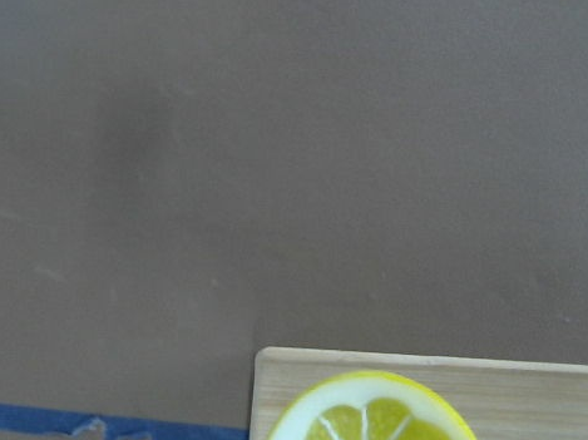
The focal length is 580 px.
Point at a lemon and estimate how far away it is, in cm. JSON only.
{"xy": [371, 425], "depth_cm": 13.6}
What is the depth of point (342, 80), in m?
0.262
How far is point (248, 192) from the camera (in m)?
0.253
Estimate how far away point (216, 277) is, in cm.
24.5
